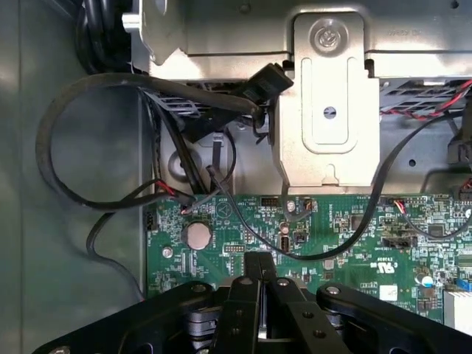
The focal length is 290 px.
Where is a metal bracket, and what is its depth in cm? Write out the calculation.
Position in the image: (327, 116)
Endpoints: (279, 99), (378, 99)
Size in the image = 378 - 279 = 99 px
Physical size ≈ 4.8 cm
Distance = focal length * physical size / size in the image = 290 * 4.8 / 99 = 14.1 cm
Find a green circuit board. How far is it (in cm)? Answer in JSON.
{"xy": [399, 267], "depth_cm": 21.8}
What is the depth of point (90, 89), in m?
0.108
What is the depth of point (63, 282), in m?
0.129
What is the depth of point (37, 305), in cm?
11.4
